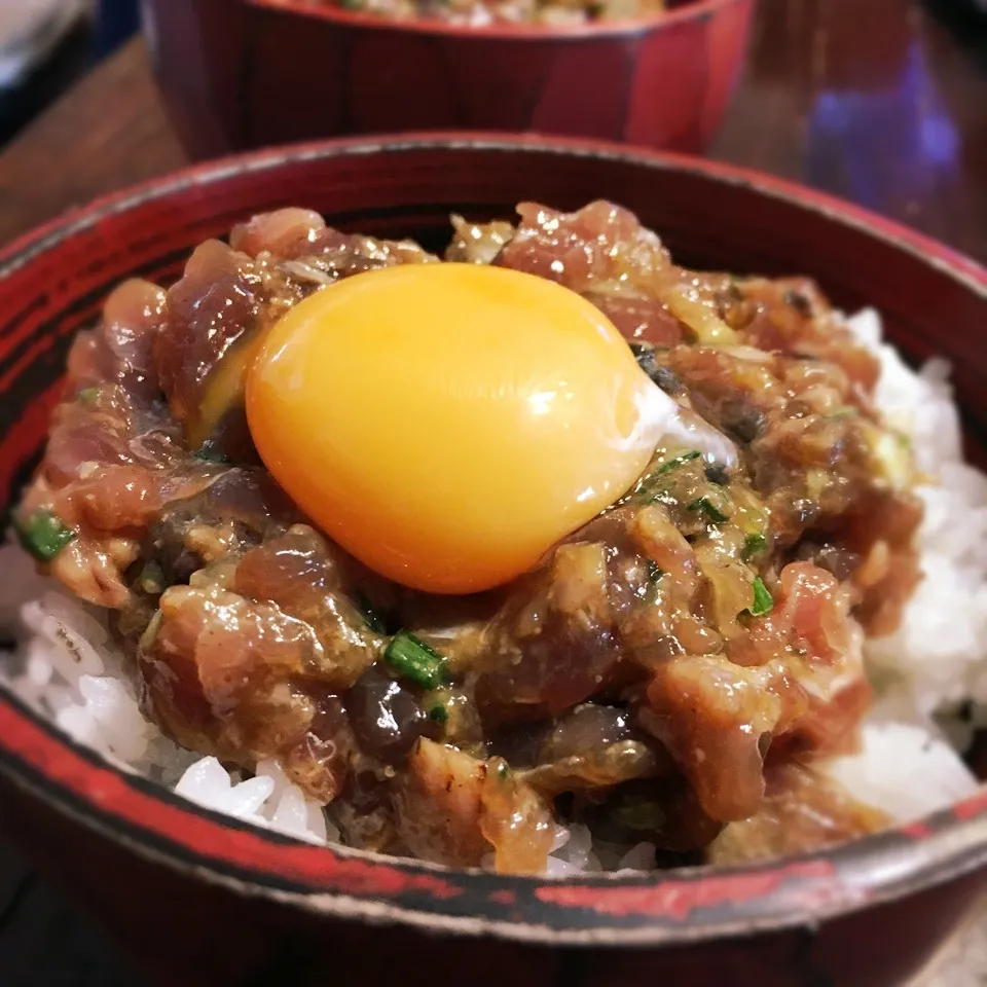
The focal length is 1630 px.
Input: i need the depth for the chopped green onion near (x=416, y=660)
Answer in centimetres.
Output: 15.3 centimetres.
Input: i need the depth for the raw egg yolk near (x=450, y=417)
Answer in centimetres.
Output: 15.3 centimetres.
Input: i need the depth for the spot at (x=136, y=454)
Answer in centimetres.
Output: 16.6 centimetres.
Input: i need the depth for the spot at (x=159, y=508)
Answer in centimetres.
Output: 16.0 centimetres.
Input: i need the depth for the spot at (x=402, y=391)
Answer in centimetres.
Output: 15.4 centimetres.
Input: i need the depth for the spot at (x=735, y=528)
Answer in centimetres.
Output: 16.2 centimetres.
